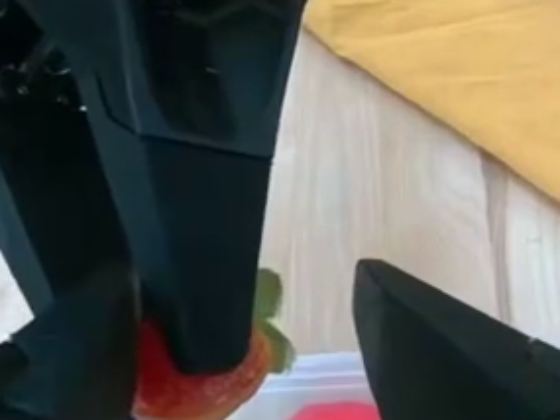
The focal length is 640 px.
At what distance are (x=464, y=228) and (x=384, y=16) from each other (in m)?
0.14

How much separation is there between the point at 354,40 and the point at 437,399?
0.31m

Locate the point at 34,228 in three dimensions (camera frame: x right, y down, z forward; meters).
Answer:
(-0.047, 0.004, 0.118)

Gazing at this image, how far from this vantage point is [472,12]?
345 mm

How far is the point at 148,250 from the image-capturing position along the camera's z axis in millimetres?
94

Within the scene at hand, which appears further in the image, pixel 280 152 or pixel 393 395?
pixel 280 152

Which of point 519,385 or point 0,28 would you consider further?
point 0,28

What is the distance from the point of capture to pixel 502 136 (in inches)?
11.99

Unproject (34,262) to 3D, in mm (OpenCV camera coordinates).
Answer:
(-46, 10, 115)

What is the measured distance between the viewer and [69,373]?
6.5 cm

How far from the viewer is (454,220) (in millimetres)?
302

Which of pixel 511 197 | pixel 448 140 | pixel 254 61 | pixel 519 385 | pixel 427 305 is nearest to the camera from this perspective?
pixel 519 385

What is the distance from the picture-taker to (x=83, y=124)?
0.15 metres

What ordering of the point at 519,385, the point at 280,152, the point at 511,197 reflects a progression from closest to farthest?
the point at 519,385 → the point at 511,197 → the point at 280,152

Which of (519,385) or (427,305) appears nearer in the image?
(519,385)

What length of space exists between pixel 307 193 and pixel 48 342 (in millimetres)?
271

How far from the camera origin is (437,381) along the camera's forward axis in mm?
82

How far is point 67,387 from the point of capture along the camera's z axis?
6.3 centimetres

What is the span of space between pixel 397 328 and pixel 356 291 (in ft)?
0.06

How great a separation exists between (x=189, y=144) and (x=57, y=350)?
0.133ft

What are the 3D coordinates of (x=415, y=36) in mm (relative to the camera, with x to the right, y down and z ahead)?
(72, -94, 352)

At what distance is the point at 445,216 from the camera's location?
1.000ft

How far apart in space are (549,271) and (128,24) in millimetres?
230
